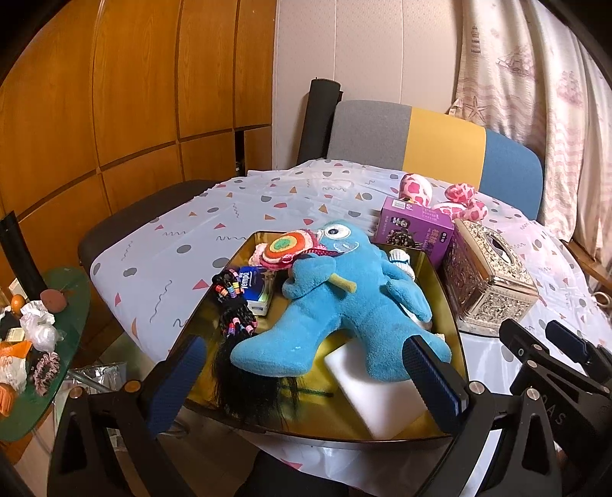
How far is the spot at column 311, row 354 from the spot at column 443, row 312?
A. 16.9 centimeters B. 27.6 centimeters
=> A
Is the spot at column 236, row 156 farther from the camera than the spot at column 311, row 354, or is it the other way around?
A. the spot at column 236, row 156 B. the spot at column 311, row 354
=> A
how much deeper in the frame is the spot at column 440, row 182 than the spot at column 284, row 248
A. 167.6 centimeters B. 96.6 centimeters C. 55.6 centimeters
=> C
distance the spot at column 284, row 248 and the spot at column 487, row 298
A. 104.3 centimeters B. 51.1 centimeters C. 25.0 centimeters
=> C
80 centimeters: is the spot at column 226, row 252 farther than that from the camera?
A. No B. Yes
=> A
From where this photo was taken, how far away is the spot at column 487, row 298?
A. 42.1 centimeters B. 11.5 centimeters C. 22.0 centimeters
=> C
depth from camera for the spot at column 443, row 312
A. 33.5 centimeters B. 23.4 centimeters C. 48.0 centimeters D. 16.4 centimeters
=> B
